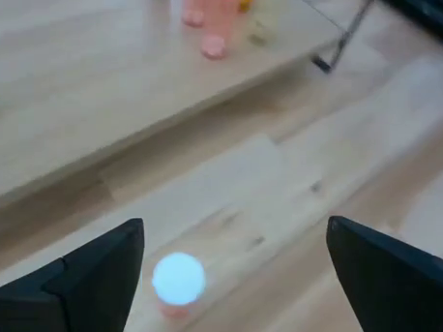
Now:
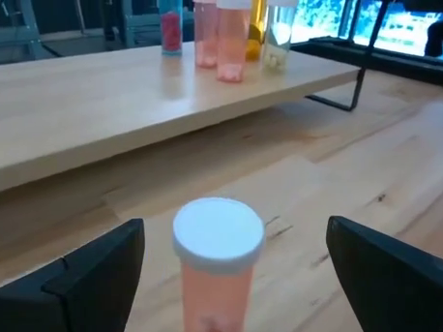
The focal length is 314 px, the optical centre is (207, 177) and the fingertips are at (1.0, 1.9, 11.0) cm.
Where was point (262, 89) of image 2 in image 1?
[240, 74]
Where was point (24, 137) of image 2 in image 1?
[34, 143]
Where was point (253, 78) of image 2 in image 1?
[236, 51]
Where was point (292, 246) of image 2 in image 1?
[239, 228]
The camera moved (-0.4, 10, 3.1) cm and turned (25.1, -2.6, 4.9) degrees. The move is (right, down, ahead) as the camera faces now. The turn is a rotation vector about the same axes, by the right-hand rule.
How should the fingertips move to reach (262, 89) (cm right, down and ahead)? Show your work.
Same point in image 1: (240, 74)
Lens distortion: small
With the camera's turn undone = (240, 74) rotated by (-25.1, 2.6, -4.9) degrees = (250, 212)
Parallax in y = 212 - 89 = 123 px
Pixels from centre = 212 - 177 = 35 px
Depth = (focal length · move down - pixels from centre · move ahead) / parallax = (314 · 10 - 35 · 3.1) / 123 = (3140 - 108.5) / 123 = 3031.5 / 123 = 24.6 cm
Right of the camera = (x - centre x) · depth / focal length = (262 - 207) · 24.6 / 314 = 4.3 cm
Down from the camera = (y - centre y) · depth / focal length = (89 - 177) · 24.6 / 314 = -6.9 cm
From the fingertips = (right, down, depth) - fingertips = (4.3, -6.9, 24.6) - (1.0, 1.9, 11.0) = (3.3, -8.8, 13.6) cm
Between the fingers? no
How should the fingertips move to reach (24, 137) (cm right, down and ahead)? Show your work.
Same point in image 1: (34, 143)
Lens distortion: small
With the camera's turn undone = (34, 143) rotated by (-25.1, 2.6, -4.9) degrees = (46, 299)
Parallax in y = 299 - 137 = 162 px
Pixels from centre = 299 - 177 = 122 px
Depth = (focal length · move down - pixels from centre · move ahead) / parallax = (314 · 10 - 122 · 3.1) / 162 = (3140 - 378.2) / 162 = 2761.8 / 162 = 17.0 cm
Right of the camera = (x - centre x) · depth / focal length = (24 - 207) · 17.0 / 314 = -9.9 cm
Down from the camera = (y - centre y) · depth / focal length = (137 - 177) · 17.0 / 314 = -2.2 cm
From the fingertips = (right, down, depth) - fingertips = (-9.9, -2.2, 17.0) - (1.0, 1.9, 11.0) = (-10.9, -4.1, 6.0) cm
Between the fingers? no
